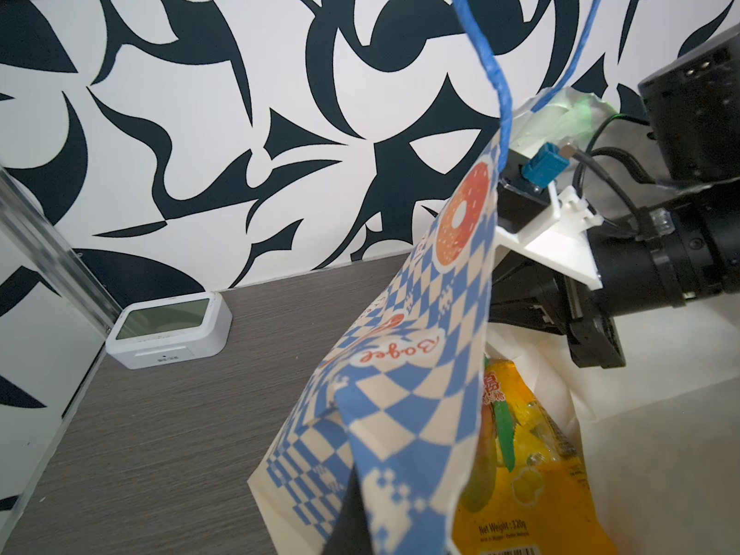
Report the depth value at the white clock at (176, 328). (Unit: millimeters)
About 404 millimeters from the camera.

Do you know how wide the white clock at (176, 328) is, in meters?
It measures about 0.08 meters.

